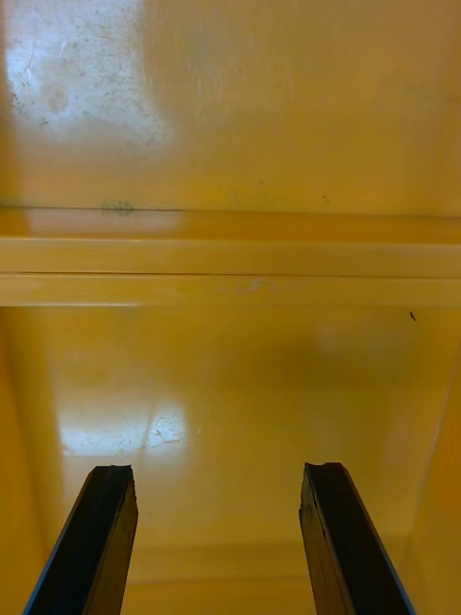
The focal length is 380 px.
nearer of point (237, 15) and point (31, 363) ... point (237, 15)
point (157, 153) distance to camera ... 8.1 inches
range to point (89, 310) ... 9.2 inches
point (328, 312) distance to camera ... 9.5 inches
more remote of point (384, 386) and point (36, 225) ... point (384, 386)
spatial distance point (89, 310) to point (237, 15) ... 7.1 inches
